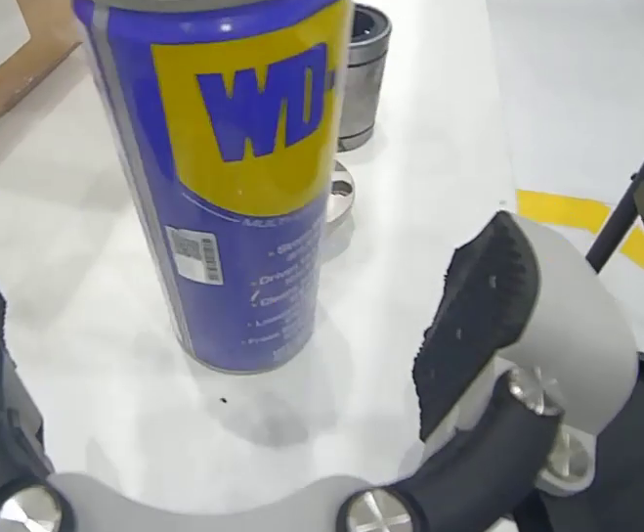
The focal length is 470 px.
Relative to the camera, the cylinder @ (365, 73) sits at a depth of 9.6 inches.
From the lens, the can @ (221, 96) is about 3.7 inches away.
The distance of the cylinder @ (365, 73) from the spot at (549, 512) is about 8.4 inches.
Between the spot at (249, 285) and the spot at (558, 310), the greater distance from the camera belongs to the spot at (249, 285).
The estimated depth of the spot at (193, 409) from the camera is 7.5 inches.
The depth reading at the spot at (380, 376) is 8.1 inches.
